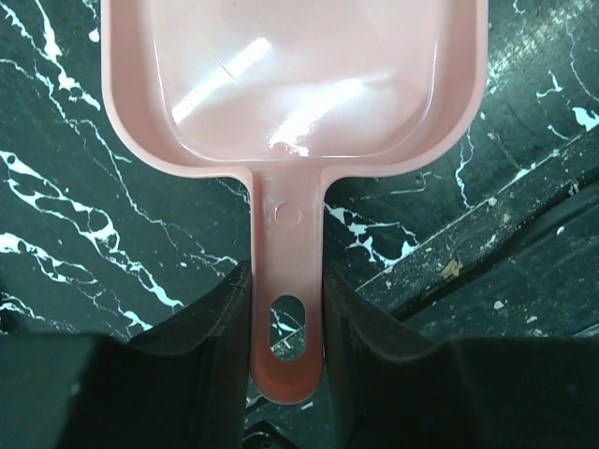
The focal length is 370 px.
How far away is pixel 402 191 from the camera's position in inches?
7.47

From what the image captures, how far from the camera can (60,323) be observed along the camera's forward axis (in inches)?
10.61

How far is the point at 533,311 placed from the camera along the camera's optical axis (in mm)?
207

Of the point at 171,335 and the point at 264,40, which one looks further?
the point at 264,40

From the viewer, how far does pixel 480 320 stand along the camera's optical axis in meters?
0.214

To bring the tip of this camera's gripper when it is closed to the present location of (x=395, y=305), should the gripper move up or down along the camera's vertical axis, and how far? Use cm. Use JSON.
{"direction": "down", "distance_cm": 2.9}

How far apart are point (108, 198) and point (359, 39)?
167mm

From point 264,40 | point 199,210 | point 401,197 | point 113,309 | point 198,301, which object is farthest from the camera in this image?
point 113,309

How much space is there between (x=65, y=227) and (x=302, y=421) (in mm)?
214

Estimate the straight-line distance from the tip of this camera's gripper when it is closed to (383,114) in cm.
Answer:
7.7

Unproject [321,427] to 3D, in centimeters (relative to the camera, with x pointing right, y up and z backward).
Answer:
(0.6, -3.9, -7.2)

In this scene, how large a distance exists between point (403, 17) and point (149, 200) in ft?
0.533

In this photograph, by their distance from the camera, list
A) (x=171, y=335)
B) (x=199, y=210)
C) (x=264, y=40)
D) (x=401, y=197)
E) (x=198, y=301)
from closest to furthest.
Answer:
(x=171, y=335) → (x=198, y=301) → (x=264, y=40) → (x=401, y=197) → (x=199, y=210)

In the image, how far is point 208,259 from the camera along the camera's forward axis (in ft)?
0.740

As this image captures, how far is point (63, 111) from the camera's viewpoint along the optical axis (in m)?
0.202

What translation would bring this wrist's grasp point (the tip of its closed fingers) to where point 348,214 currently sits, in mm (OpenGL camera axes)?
(32, 25, -50)

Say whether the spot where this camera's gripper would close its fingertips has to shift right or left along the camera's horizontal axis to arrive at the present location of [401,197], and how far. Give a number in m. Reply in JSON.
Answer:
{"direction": "right", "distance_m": 0.058}

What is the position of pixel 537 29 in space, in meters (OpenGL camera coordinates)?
(0.103, 0.084, -0.153)

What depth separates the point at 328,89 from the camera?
154 mm

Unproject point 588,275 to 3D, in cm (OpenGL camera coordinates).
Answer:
(15.8, -2.6, -19.4)

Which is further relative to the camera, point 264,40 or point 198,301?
point 264,40

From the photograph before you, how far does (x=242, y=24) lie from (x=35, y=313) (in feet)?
0.839

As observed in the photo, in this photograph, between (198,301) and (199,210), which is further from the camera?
(199,210)

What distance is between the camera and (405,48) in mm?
149

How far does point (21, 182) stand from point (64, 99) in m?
0.066

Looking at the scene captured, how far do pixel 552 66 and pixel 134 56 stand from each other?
6.97 inches

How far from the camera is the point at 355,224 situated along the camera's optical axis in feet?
0.660
